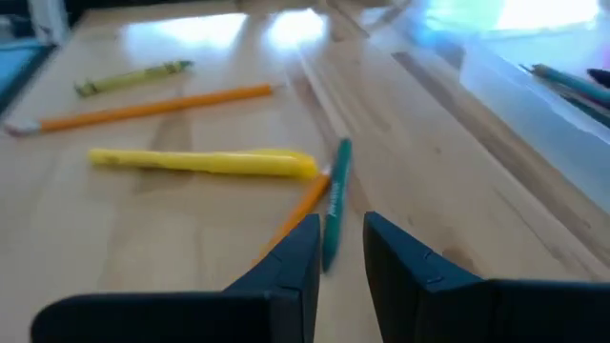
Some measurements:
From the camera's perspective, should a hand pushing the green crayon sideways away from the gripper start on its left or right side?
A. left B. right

B

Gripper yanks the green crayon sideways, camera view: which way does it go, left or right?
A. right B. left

A

